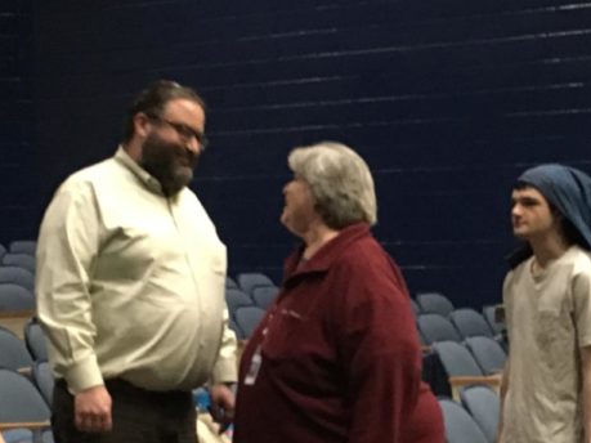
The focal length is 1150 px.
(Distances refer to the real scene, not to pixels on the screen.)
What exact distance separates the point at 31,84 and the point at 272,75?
2.21 m

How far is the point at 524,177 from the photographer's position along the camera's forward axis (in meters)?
2.55

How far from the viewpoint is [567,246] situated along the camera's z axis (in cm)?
256

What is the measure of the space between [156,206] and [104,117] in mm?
7165

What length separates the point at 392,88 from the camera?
826cm

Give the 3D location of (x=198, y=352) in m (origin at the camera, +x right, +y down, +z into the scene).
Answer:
(-0.20, 0.27, 2.41)

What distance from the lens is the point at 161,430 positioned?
2365 mm

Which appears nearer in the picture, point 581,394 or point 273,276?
point 581,394

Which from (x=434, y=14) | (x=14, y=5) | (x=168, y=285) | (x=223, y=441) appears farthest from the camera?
(x=14, y=5)

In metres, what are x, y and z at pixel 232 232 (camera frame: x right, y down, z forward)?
(-0.48, 0.09, 8.85)

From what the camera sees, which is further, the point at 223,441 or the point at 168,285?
the point at 223,441

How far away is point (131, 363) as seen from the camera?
2.32 m

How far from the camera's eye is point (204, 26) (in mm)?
9011

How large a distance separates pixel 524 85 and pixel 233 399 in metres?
5.70

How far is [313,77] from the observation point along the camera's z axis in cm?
858

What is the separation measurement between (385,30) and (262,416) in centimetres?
650

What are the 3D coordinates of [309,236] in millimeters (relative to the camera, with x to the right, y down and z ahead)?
(26, 28, 2141)

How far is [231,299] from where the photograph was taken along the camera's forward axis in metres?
6.85

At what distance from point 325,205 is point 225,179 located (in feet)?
22.4

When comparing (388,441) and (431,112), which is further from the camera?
(431,112)

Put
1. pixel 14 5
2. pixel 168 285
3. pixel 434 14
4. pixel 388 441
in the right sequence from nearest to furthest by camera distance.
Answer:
pixel 388 441, pixel 168 285, pixel 434 14, pixel 14 5

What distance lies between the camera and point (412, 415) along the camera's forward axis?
211cm

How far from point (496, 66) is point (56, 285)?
6.00 m
